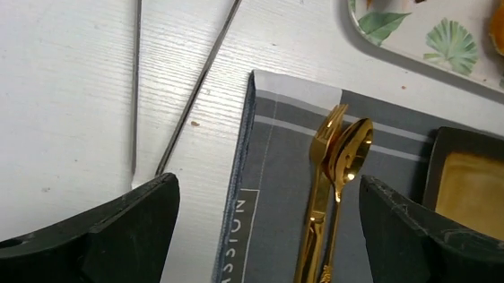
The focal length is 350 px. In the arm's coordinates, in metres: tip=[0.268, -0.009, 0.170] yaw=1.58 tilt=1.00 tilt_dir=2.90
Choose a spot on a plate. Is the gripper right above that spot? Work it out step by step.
Plate: at (441, 32)
Where the gripper would land: (207, 173)
Gap right in the picture ~ 0.245 m
Gap up in the picture ~ 0.151 m
Picture right, in the arm's axes = (cos(yaw), sin(yaw)) = (cos(1.58), sin(1.58)) = (-0.009, 1.000)
Picture up, in the arm's axes = (-sin(yaw), cos(yaw)) = (-1.000, -0.009)
Move = gap right * picture right + gap up * picture up = 0.245 * (-0.009, 1.000) + 0.151 * (-1.000, -0.009) = (-0.153, 0.244) m
Goal = tip + move = (0.268, -0.009) + (-0.153, 0.244) = (0.115, 0.235) m
Distance to move = sqrt((-0.153)**2 + 0.244**2) = 0.288 m
Lined up (within 0.02 m)? 0.288 >= 0.02, so no
